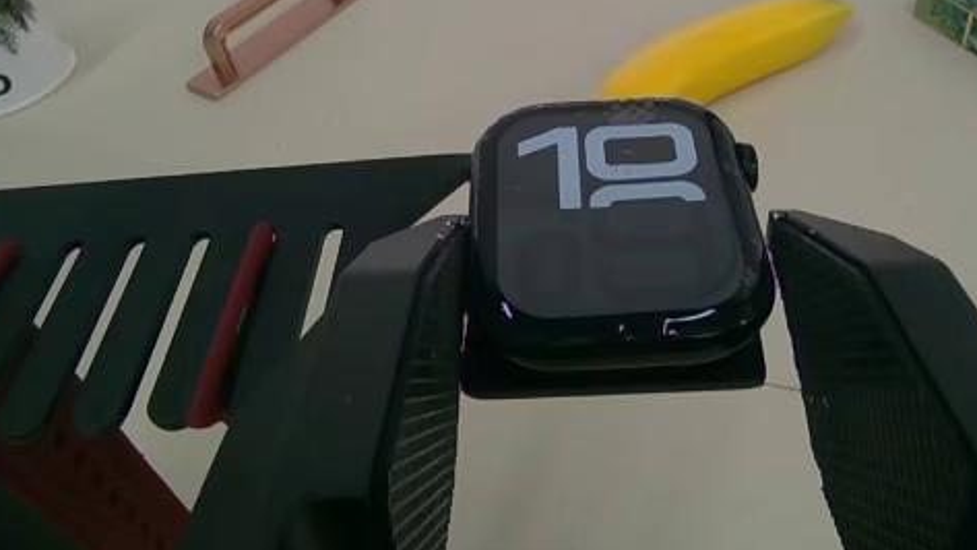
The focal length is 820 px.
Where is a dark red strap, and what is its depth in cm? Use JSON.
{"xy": [209, 398], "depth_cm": 10.8}
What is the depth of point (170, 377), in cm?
10.7
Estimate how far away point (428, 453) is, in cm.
7.1
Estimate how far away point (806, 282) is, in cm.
9.1
